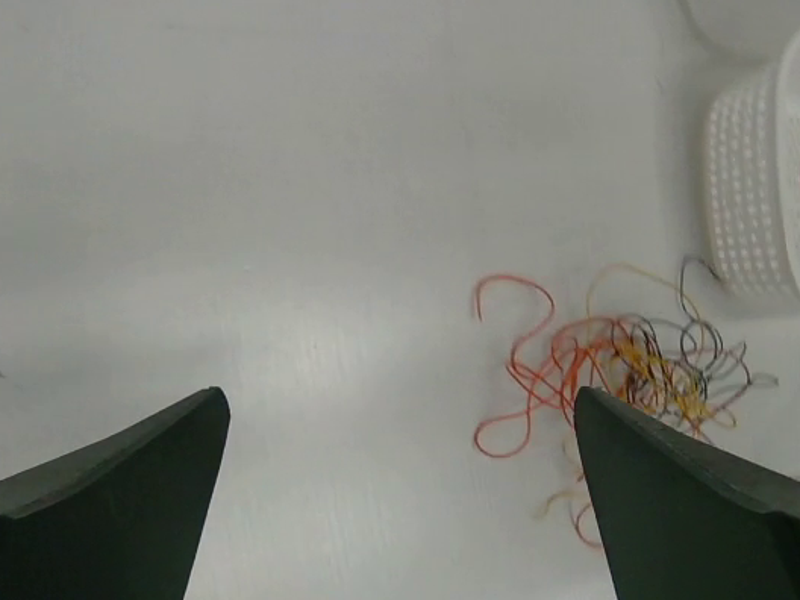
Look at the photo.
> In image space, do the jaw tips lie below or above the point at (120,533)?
above
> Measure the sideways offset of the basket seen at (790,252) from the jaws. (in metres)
right 0.314
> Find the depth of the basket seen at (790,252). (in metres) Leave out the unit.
0.440
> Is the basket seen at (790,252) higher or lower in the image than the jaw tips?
higher
